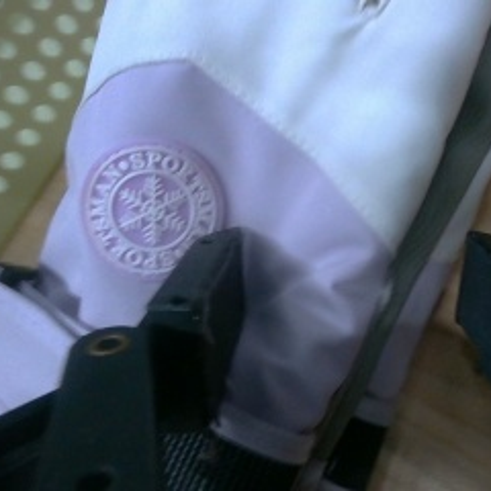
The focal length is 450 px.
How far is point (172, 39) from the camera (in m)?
0.102
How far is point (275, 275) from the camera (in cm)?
9.7
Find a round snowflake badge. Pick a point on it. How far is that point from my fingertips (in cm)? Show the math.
Where the fingertips would meet: at (343, 271), depth ≈ 11.2 cm
Round snowflake badge: at (154, 199), depth ≈ 10.3 cm
Ahead = object depth - fingertip depth = 10.3 - 11.2 = -0.9 cm
Right of the fingertips ≈ -4.5 cm
Down from the fingertips ≈ -1.7 cm
Distance = sqrt(ahead^2 + right^2 + down^2) = sqrt((-0.9)^2 + (-4.5)^2 + (-1.7)^2) = 4.9 cm
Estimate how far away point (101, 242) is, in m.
0.107
